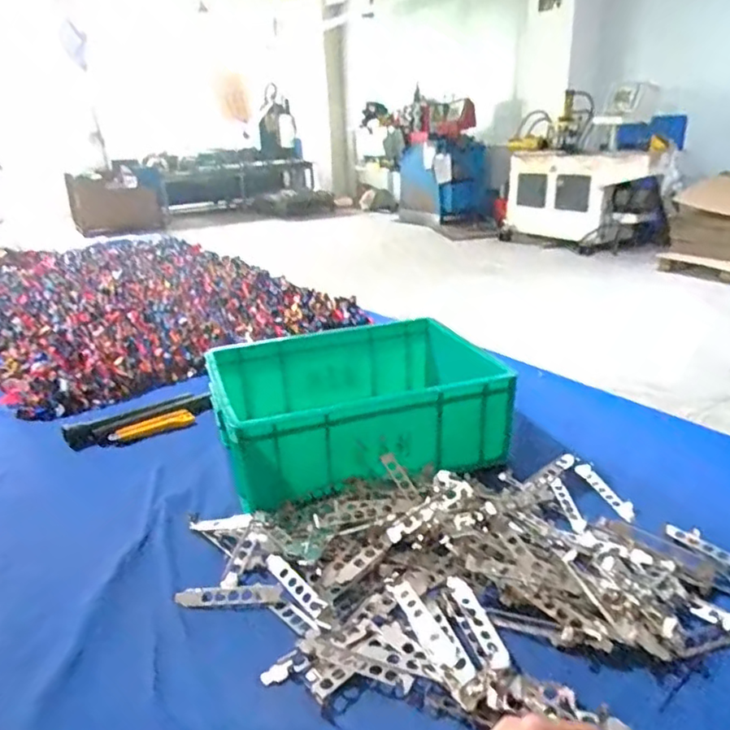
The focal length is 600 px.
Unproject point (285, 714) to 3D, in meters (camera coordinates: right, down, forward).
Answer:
(-0.071, 0.312, 0.511)

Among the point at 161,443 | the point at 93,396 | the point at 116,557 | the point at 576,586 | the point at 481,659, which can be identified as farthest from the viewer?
the point at 93,396

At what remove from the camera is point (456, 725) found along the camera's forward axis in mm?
489

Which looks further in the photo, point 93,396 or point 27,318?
point 27,318

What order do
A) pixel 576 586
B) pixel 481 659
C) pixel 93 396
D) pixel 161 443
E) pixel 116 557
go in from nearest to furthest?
pixel 481 659, pixel 576 586, pixel 116 557, pixel 161 443, pixel 93 396

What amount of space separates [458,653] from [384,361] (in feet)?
2.073

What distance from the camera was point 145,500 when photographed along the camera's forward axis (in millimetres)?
837

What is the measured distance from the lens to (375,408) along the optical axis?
0.800 meters

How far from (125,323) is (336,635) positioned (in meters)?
1.281

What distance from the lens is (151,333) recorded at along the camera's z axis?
60.33 inches

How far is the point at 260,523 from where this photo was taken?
747mm

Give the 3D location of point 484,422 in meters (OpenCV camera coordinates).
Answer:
(0.170, 0.084, 0.863)

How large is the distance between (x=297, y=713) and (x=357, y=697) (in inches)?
2.17

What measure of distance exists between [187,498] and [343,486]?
0.751 ft

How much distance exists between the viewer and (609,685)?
52.6 cm

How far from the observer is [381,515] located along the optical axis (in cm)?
72.0

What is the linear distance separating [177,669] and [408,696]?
22.9 cm

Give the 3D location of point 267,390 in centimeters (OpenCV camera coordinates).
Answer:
(-17.0, 4.7, 104.2)

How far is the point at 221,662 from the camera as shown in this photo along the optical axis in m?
0.570

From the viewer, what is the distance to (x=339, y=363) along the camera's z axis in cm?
107.3

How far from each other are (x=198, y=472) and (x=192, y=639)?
33.4 cm

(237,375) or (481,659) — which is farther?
(237,375)

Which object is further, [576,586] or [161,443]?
[161,443]
